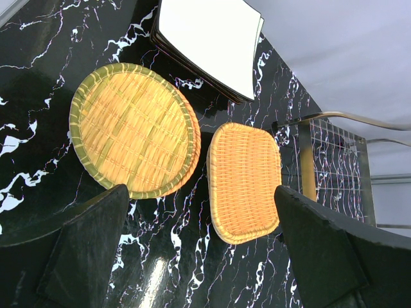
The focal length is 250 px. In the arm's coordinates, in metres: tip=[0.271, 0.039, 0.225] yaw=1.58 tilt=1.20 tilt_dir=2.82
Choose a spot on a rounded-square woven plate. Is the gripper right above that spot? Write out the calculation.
Rounded-square woven plate: at (244, 183)
Going straight down, the gripper lands at: (92, 197)
Gap right in the picture: about 0.260 m
Gap up in the picture: about 0.038 m
Picture right, in the arm's axes = (cos(yaw), sin(yaw)) = (cos(1.58), sin(1.58)) = (-0.009, 1.000)
Picture up, in the arm's axes = (-sin(yaw), cos(yaw)) = (-1.000, -0.009)
Move = gap right * picture right + gap up * picture up = 0.260 * (-0.009, 1.000) + 0.038 * (-1.000, -0.009) = (-0.040, 0.260) m
New position = tip + move = (0.271, 0.039) + (-0.040, 0.260) = (0.231, 0.299) m
Distance to move = sqrt((-0.040)^2 + 0.260^2) = 0.263 m
Lined up (within 0.02 m)? 0.263 >= 0.02, so no
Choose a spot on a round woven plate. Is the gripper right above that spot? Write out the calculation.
Round woven plate: at (131, 128)
Going straight down, the gripper lands at: (92, 197)
Gap right in the picture: about 0.034 m
Gap up in the picture: about 0.093 m
Picture right, in the arm's axes = (cos(yaw), sin(yaw)) = (cos(1.58), sin(1.58)) = (-0.009, 1.000)
Picture up, in the arm's axes = (-sin(yaw), cos(yaw)) = (-1.000, -0.009)
Move = gap right * picture right + gap up * picture up = 0.034 * (-0.009, 1.000) + 0.093 * (-1.000, -0.009) = (-0.093, 0.033) m
New position = tip + move = (0.271, 0.039) + (-0.093, 0.033) = (0.178, 0.072) m
Distance to move = sqrt((-0.093)^2 + 0.033^2) = 0.099 m
Lined up (within 0.02 m)? 0.099 >= 0.02, so no
